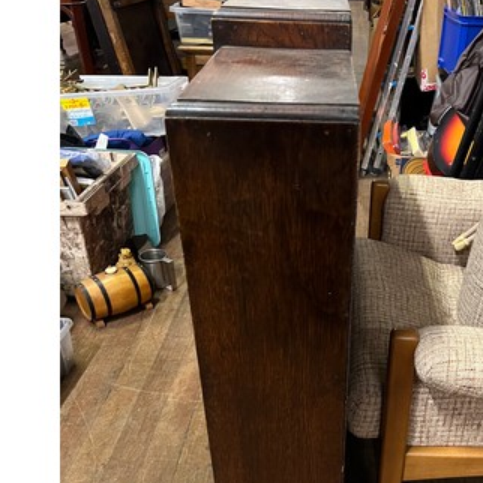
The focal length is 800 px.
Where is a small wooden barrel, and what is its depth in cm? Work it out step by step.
Location: (113, 293)
Edges: (77, 302), (149, 281)
Span in pixels = √((149 − 77)² + (302 − 281)²) = 75 px
Actual span ≈ 22.4 cm
Distance = focal length × actual span ÷ span in pixels = 800 × 22.4 ÷ 75 = 238.9 cm
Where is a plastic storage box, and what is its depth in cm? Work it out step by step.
Location: (120, 104)
Edges: (60, 111), (179, 95)
Span in pixels = √((179 − 60)² + (111 − 95)²) = 120 px
Actual span ≈ 45.5 cm
Distance = focal length × actual span ÷ span in pixels = 800 × 45.5 ÷ 120 = 303.3 cm
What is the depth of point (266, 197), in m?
1.210
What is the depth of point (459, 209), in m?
1.995
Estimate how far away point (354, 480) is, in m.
1.964
